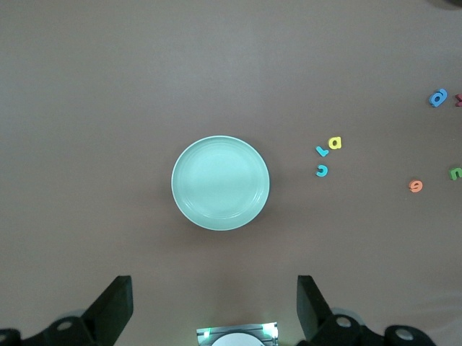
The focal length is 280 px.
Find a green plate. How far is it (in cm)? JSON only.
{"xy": [220, 183], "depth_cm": 58.7}
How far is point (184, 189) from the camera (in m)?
0.584
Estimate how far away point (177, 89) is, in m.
0.546
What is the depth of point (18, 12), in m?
0.511
